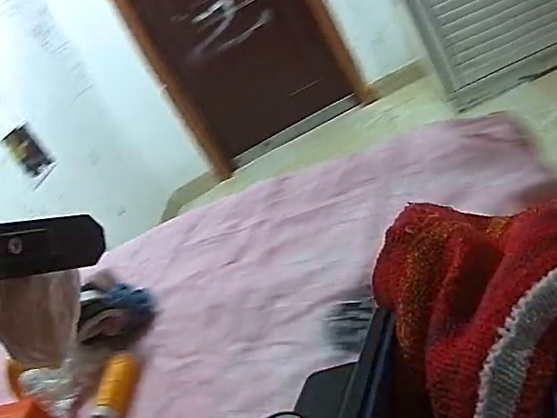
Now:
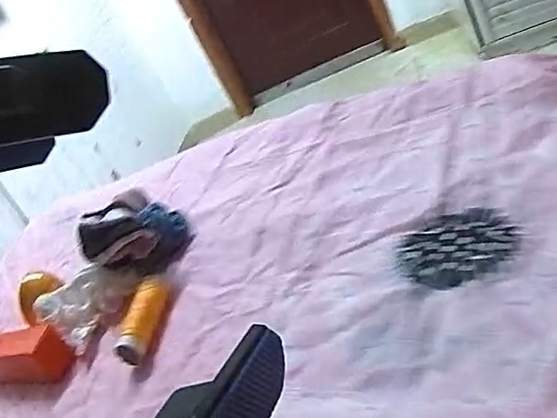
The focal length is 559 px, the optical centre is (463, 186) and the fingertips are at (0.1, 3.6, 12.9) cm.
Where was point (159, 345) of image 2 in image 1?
[130, 414]
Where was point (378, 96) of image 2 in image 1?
[319, 170]
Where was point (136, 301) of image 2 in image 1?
[109, 374]
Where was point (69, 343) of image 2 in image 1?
[52, 415]
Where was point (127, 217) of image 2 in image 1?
[97, 298]
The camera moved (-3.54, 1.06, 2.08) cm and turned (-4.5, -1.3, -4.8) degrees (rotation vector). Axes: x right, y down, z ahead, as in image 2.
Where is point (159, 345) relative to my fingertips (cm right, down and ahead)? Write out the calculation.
Match in image 1: (130, 414)
Lens distortion: too large to triangulate
Depth by eye ≈ 24.6 cm
Right of the camera ≈ -15.5 cm
Down from the camera ≈ 8.1 cm
Offset = (right, down, depth) − fingertips = (-15.5, 8.1, 24.6) − (0.1, 3.6, 12.9) = (-15.6, 4.5, 11.7) cm
If I closed now, would that point be between the fingertips? no
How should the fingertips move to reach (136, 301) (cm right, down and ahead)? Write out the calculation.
Match in image 1: (109, 374)
Lens distortion: too large to triangulate
Depth by eye ≈ 25.6 cm
Right of the camera ≈ -17.4 cm
Down from the camera ≈ 6.1 cm
Offset = (right, down, depth) − fingertips = (-17.4, 6.1, 25.6) − (0.1, 3.6, 12.9) = (-17.5, 2.5, 12.7) cm
If I closed now, would that point be between the fingertips? no
